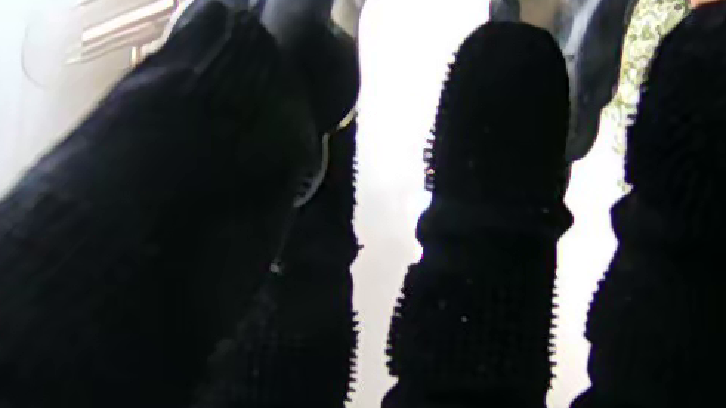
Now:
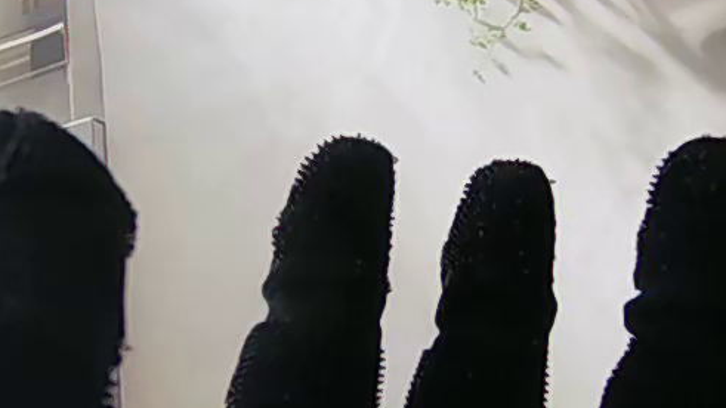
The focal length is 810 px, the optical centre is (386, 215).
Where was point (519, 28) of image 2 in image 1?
hidden
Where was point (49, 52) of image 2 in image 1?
hidden
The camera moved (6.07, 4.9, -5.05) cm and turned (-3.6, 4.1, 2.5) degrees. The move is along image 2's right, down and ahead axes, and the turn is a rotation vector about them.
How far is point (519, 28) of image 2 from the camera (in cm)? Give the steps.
Match in image 1: hidden, so can't triangulate
Depth ~ 71.3 cm
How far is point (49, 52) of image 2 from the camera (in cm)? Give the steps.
Match in image 1: hidden, so can't triangulate
Depth ~ 88.5 cm
